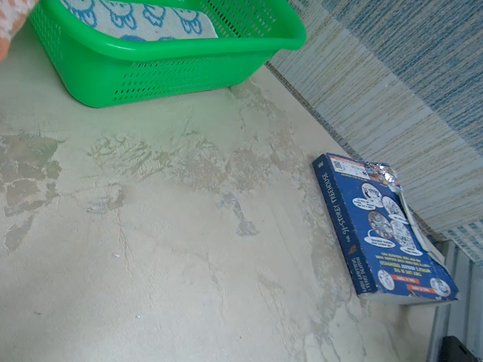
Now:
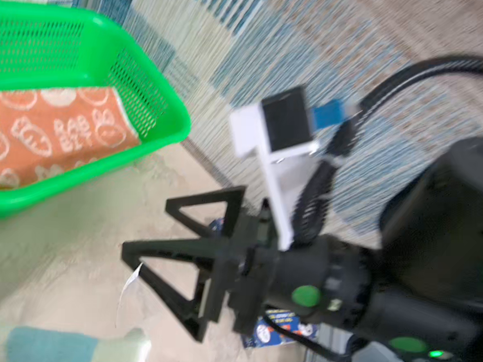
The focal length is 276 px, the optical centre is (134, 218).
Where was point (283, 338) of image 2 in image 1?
[411, 291]
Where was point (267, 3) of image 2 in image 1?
out of view
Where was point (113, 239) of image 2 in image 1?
[208, 152]
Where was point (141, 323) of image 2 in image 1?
[239, 238]
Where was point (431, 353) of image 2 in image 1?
moved
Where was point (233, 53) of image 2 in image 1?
out of view
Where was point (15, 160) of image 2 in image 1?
hidden
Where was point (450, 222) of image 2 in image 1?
moved
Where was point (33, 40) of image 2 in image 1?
out of view
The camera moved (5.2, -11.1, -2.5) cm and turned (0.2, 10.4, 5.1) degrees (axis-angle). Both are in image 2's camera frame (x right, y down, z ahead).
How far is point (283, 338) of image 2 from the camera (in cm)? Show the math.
Same point in image 1: (411, 291)
Lens distortion: small, but non-square pixels can throw off triangulation
Depth by eye ≈ 40.9 cm
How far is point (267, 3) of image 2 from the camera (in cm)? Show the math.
Same point in image 1: out of view, so can't triangulate
Depth by eye ≈ 42.8 cm
